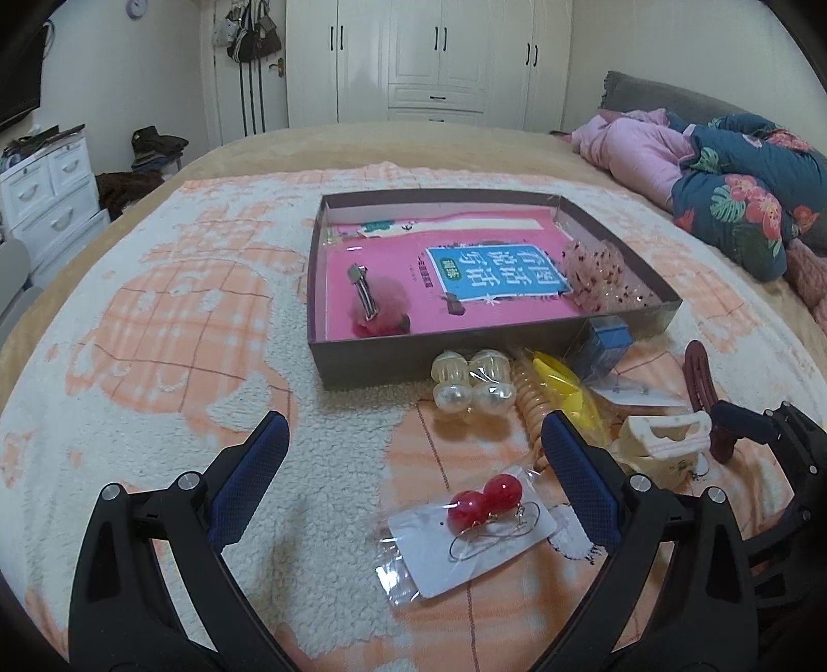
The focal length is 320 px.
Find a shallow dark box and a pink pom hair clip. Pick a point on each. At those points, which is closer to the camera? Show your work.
Shallow dark box: at (362, 362), depth ≈ 16.9 cm
Pink pom hair clip: at (374, 305), depth ≈ 19.7 cm
Compare the depths: 16.9 < 19.7
Closer: shallow dark box
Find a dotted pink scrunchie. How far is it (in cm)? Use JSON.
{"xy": [600, 273], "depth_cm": 23.3}
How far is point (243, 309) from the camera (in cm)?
22.3
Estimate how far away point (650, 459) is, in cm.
12.3
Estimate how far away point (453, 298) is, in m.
0.246
